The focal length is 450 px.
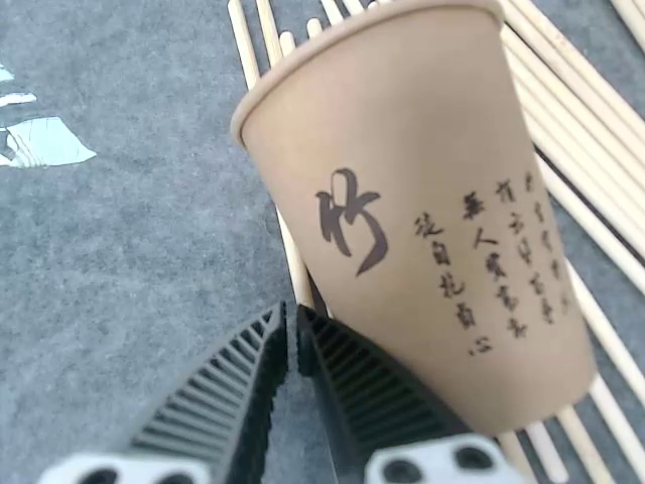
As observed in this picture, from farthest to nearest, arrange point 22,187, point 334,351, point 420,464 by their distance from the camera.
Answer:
point 22,187 → point 334,351 → point 420,464

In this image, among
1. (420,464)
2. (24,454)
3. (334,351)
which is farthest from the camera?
(24,454)

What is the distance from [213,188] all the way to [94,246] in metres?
0.045

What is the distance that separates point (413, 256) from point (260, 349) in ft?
0.140

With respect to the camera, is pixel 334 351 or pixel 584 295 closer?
pixel 334 351

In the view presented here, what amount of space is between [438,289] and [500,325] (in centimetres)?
1.3

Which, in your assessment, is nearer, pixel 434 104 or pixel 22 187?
pixel 434 104

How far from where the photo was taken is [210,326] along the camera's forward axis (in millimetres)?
151

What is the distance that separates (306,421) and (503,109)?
0.350 ft

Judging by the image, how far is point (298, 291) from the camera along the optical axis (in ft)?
0.490

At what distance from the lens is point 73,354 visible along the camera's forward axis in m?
0.148

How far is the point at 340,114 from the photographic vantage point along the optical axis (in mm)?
88

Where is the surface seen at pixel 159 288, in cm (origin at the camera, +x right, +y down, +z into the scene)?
(-5.5, 1.5, 15.4)

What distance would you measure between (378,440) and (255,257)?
0.296ft

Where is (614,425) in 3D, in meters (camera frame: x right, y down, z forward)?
(0.090, 0.056, 0.139)

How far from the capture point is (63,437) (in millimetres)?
142

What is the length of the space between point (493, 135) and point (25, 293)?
0.497ft

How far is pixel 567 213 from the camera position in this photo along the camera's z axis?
16.3cm

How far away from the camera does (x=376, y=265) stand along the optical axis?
0.303 ft

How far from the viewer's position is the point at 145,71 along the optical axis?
17.5 centimetres

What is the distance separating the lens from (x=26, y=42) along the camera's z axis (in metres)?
0.177

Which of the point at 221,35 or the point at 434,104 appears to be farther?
the point at 221,35

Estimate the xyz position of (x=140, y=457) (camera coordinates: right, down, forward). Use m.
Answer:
(-0.030, 0.036, 0.076)
